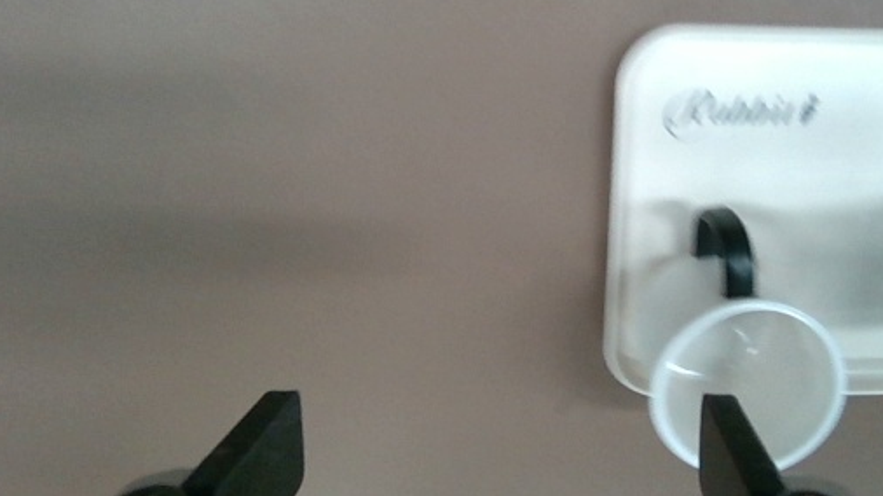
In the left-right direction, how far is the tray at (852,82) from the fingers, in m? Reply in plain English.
Taken left-right from the claw, the tray at (852,82) is located 0.186 m to the right.
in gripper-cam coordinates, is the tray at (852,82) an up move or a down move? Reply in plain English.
To line up on the tray at (852,82), the camera view shows the gripper should go up.
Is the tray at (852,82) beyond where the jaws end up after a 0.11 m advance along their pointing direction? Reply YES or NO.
YES
